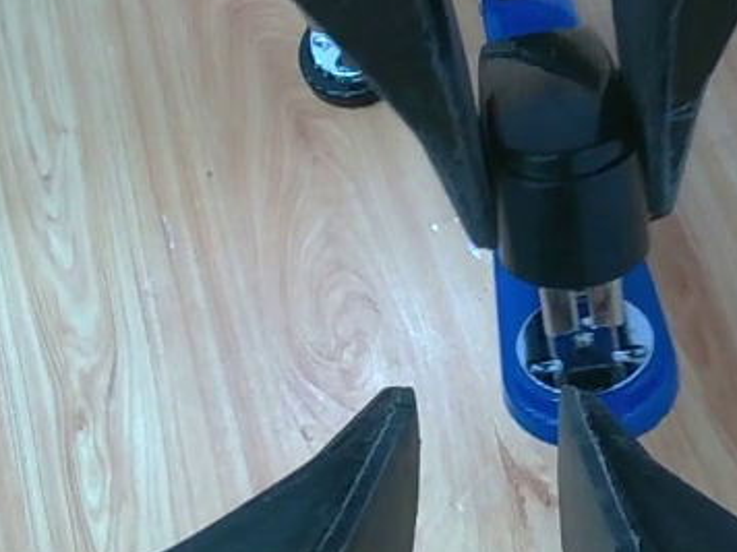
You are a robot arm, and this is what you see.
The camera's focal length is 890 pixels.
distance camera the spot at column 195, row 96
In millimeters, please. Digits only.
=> 317
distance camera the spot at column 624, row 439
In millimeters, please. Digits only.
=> 114
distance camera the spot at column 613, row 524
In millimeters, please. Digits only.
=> 85
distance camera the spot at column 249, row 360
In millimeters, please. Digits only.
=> 285
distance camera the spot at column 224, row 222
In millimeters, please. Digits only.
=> 301
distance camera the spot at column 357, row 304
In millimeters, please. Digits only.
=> 280
